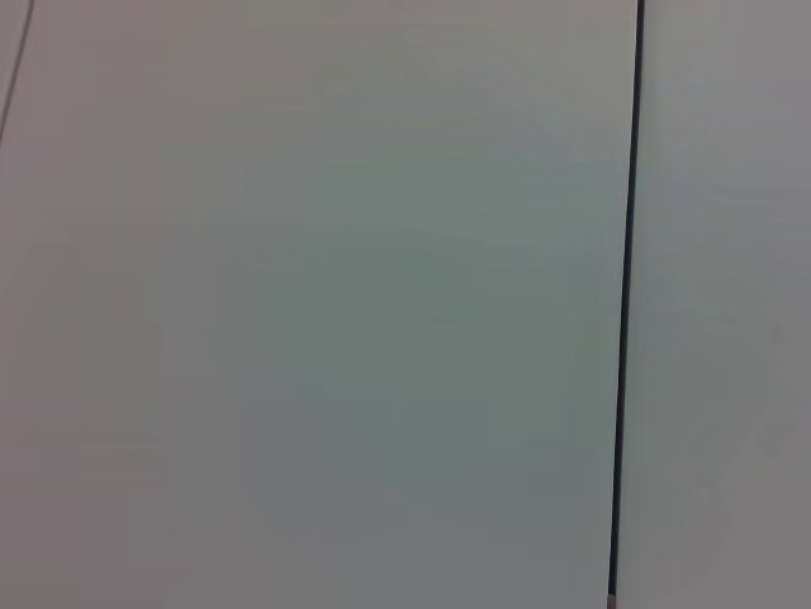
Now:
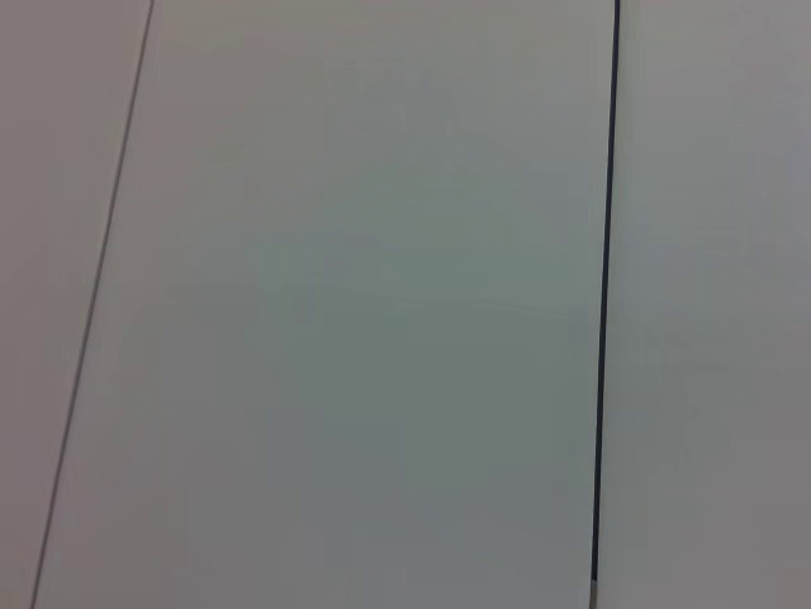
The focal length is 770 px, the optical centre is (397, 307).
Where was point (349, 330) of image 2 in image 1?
[300, 268]
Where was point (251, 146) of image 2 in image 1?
[181, 36]
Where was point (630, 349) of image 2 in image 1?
[663, 294]
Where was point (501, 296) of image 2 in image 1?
[496, 226]
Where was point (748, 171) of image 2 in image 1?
out of view
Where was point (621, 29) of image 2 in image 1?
out of view
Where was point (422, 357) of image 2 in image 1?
[394, 302]
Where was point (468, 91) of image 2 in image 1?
out of view
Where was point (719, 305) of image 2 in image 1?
[778, 238]
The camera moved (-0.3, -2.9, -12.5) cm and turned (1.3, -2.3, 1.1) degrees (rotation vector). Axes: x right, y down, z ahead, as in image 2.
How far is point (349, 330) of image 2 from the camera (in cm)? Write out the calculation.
Match in image 1: (300, 268)
Lens distortion: small
Corrected for the turn = (300, 268) rotated by (-1.3, 2.3, -1.1) degrees = (331, 287)
Shift in y = 287 - 330 = -43 px
Pixels from centre = 287 - 307 = -20 px
Depth = (focal length * move down - pixels from centre * move ahead) / shift = (770 * (-2.9) - (-20) * (-12.5)) / (-43) = (-2233 - 250) / (-43) = -2483 / (-43) = 57.7 cm
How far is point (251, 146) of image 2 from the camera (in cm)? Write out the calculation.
Match in image 1: (181, 36)
Lens distortion: small
Corrected for the turn = (181, 36) rotated by (-1.3, 2.3, -1.1) degrees = (211, 62)
Shift in y = 62 - 146 = -84 px
Pixels from centre = 62 - 307 = -245 px
Depth = (focal length * move down - pixels from centre * move ahead) / shift = (770 * (-2.9) - (-245) * (-12.5)) / (-84) = (-2233 - 3062.5) / (-84) = -5295.5 / (-84) = 63.0 cm
